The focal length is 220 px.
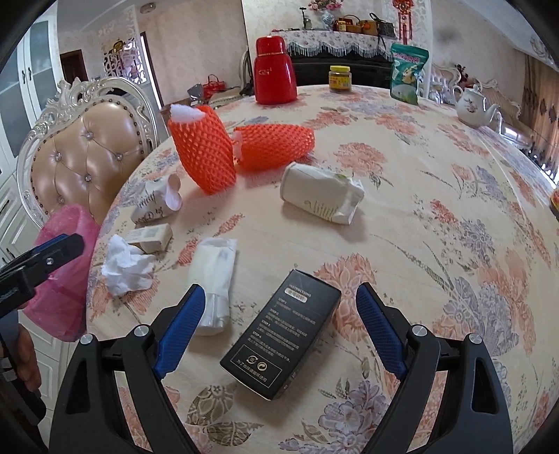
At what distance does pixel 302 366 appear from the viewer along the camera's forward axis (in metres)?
0.137

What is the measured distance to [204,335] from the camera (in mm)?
155

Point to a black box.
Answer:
(283, 335)

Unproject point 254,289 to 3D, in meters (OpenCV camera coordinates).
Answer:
(-0.023, 0.052, 0.188)

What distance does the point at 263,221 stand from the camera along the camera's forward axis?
246 millimetres

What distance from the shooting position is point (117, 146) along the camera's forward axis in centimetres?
46.5

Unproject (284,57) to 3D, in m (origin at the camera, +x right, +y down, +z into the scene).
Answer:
(0.012, -0.529, 0.502)

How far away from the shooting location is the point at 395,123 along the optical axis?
446 mm

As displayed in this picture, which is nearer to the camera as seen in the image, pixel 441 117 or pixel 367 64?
pixel 441 117

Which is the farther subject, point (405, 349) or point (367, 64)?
point (367, 64)

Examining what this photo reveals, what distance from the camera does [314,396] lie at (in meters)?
0.119

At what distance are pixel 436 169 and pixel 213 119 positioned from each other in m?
0.367

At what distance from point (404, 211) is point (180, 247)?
27.3 cm

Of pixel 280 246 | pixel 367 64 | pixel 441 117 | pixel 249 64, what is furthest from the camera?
pixel 249 64

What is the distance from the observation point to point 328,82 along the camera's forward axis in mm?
1921

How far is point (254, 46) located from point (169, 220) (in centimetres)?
275.1

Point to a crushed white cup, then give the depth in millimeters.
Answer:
(321,196), 220 millimeters

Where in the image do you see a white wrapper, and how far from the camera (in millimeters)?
(213,279), 167 millimeters

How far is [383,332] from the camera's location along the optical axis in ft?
0.254

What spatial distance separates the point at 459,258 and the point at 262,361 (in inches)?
8.93
